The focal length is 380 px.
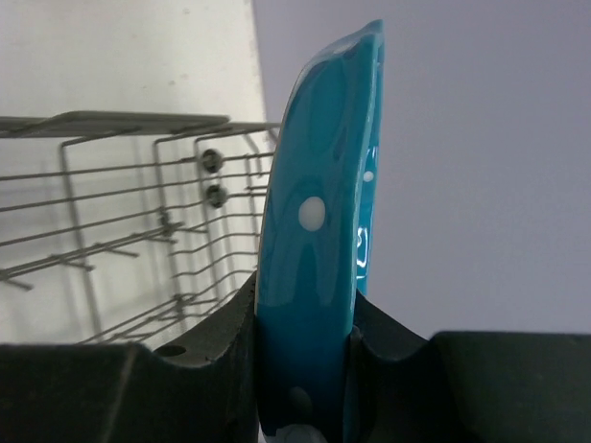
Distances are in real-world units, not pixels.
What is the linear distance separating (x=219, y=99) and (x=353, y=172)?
21.22 inches

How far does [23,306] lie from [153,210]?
0.170 metres

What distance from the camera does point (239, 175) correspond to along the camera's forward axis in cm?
60.4

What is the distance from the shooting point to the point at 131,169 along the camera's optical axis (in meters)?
0.457

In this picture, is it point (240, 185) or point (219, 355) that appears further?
point (240, 185)

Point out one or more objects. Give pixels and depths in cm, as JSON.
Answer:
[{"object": "blue plate", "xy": [316, 248], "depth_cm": 8.7}]

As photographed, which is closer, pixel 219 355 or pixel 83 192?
pixel 219 355

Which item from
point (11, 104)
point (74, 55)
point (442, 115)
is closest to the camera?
point (11, 104)

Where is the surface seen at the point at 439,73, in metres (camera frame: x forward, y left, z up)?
(0.521, -0.202, 0.207)

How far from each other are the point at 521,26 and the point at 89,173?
1.775 ft

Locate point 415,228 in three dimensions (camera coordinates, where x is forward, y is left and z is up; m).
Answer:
(0.594, -0.191, -0.011)

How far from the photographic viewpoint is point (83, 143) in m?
0.409

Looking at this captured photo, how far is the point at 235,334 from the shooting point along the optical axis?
0.085 m

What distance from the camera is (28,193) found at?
14.34 inches

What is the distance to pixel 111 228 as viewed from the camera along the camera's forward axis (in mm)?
436

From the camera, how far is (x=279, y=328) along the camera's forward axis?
9.0 centimetres

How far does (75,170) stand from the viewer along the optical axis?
40.1 cm

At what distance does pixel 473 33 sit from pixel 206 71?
0.372m
